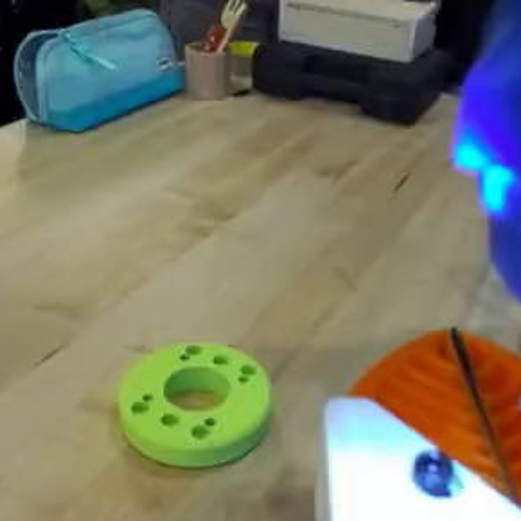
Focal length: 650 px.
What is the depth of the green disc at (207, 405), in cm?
36.6
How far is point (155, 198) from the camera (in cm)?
61.7
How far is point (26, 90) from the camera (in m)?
0.708
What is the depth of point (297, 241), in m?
0.571
